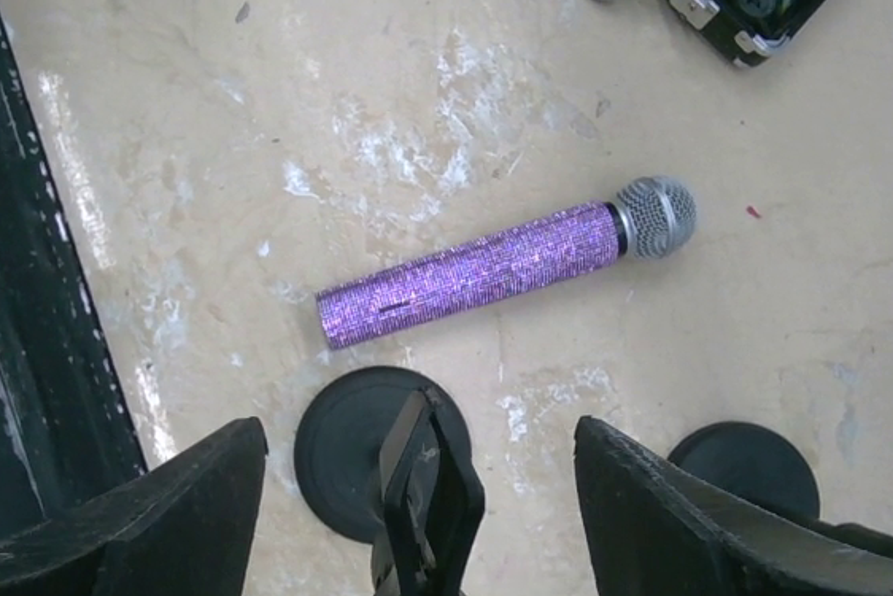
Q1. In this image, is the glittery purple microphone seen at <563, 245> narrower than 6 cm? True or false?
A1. true

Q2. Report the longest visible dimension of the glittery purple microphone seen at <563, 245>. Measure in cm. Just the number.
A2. 23.2

